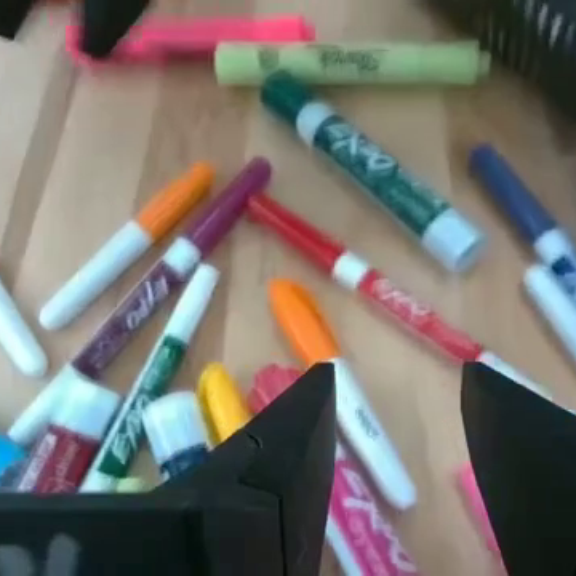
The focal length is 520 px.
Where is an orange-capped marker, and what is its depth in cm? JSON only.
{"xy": [178, 197], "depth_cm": 20.9}
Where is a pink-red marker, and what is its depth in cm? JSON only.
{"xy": [164, 39], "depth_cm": 24.5}
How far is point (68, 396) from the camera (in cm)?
17.1
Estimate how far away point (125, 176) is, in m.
0.226
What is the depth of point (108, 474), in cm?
16.2
